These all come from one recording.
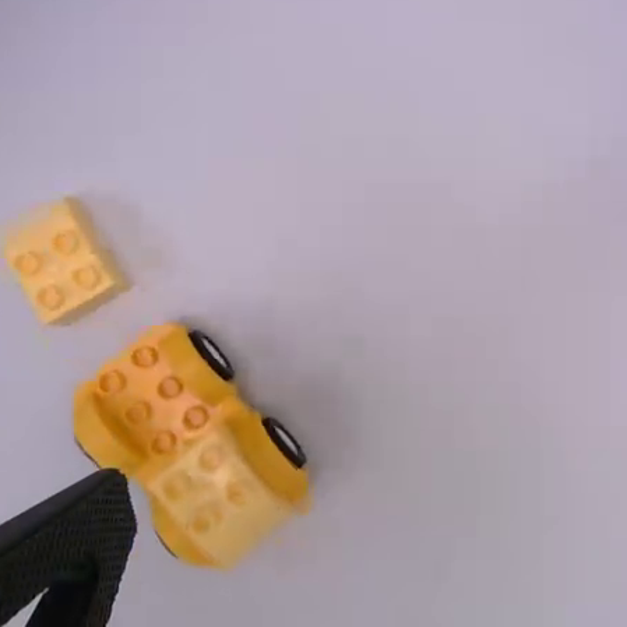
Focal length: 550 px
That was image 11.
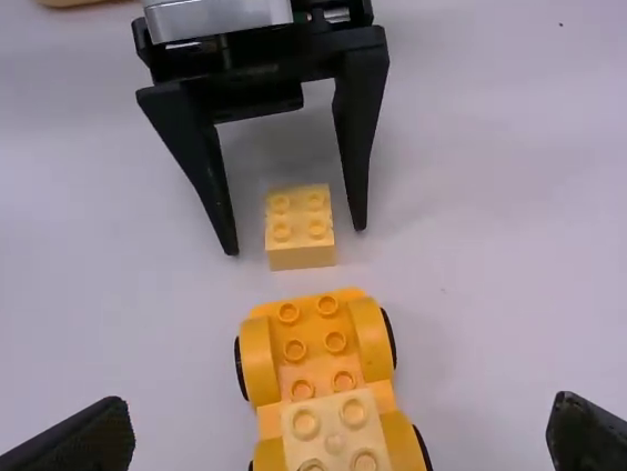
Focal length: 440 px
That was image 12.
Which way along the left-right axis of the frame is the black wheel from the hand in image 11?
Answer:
Left.
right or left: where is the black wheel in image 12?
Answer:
Right.
